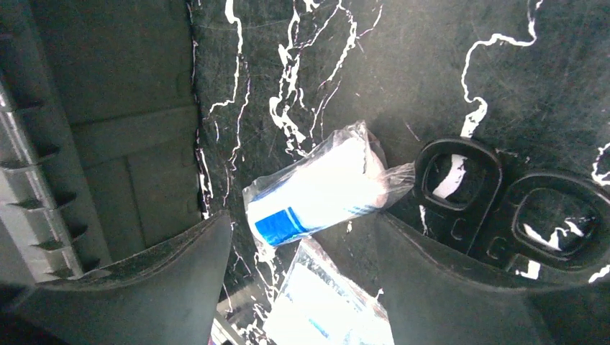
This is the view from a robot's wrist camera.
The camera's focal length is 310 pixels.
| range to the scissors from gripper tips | 77 mm |
